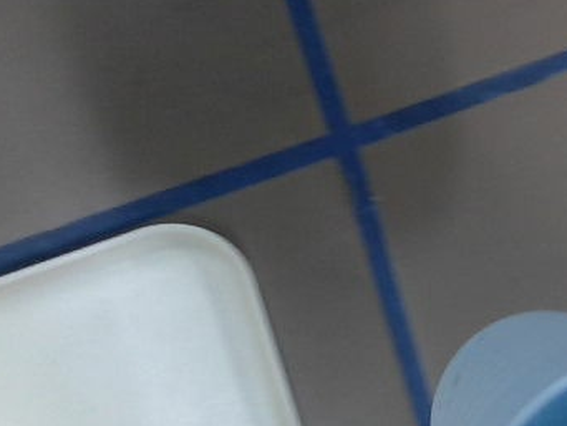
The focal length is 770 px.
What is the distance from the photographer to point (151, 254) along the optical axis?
12.41 inches

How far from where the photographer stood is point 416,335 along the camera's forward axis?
1.118ft

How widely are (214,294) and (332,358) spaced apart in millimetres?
60

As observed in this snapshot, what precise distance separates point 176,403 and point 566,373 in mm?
220

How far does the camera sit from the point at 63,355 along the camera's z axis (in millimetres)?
317

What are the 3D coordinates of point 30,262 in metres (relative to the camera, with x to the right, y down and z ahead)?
(-0.097, 0.019, 0.313)

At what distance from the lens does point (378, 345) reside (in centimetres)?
33.9

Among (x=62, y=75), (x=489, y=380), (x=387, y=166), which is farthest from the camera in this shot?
(x=387, y=166)

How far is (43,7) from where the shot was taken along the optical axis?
0.304 metres

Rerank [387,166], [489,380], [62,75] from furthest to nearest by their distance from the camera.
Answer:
[387,166]
[62,75]
[489,380]

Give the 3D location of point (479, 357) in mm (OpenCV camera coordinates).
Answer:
(47, 35, 181)

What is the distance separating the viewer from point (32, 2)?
30.3cm

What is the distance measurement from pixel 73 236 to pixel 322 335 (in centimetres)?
11.0

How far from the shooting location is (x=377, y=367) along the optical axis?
0.340 meters

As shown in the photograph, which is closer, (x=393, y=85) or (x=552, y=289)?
(x=393, y=85)

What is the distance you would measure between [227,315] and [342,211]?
0.212 ft

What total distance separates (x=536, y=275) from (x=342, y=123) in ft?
0.381

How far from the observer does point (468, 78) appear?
0.329 meters

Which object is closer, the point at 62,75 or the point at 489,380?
the point at 489,380

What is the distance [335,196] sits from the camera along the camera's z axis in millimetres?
328

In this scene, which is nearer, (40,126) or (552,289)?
(40,126)

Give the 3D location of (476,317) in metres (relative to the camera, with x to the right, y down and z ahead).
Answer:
(0.088, 0.048, 0.344)

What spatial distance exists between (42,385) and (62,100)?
112 millimetres
